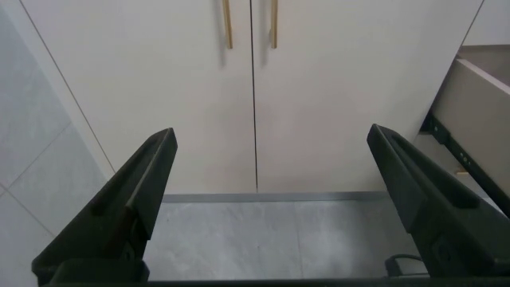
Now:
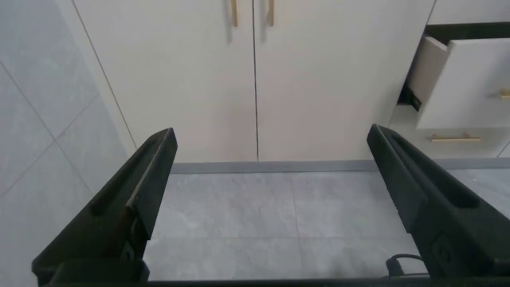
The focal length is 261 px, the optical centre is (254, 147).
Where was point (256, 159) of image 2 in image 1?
[256, 191]
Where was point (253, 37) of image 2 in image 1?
[251, 60]
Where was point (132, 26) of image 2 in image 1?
[105, 47]
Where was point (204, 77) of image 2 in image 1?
[194, 104]
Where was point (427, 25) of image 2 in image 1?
[462, 47]
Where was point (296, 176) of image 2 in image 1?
[300, 206]
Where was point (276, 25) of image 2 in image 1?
[278, 47]
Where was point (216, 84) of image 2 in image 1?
[208, 112]
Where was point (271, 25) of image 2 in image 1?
[273, 46]
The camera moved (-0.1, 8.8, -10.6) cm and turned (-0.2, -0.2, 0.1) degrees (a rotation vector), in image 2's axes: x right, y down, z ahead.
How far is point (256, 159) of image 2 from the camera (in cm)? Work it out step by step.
Match in image 1: (256, 191)
Lens distortion: small
Without the rotation = (256, 191) rotated by (0.2, 0.2, -0.1) degrees = (257, 190)
Parallax in y = 190 - 159 = 31 px
Pixels from centre = 190 - 147 = 43 px
Depth = (focal length · move down - pixels from centre · move ahead) / parallax = (261 · 8.8 - 43 · (-10.6)) / 31 = (2296.8 - (-455.8)) / 31 = 2752.6 / 31 = 88.8 cm
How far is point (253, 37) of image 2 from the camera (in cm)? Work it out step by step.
Match in image 1: (251, 60)
Lens distortion: small
Without the rotation = (251, 60) rotated by (0.2, 0.2, -0.1) degrees = (252, 59)
Parallax in y = 59 - 37 = 22 px
Pixels from centre = 59 - 147 = -88 px
Depth = (focal length · move down - pixels from centre · move ahead) / parallax = (261 · 8.8 - (-88) · (-10.6)) / 22 = (2296.8 - 932.8) / 22 = 1364 / 22 = 62.0 cm
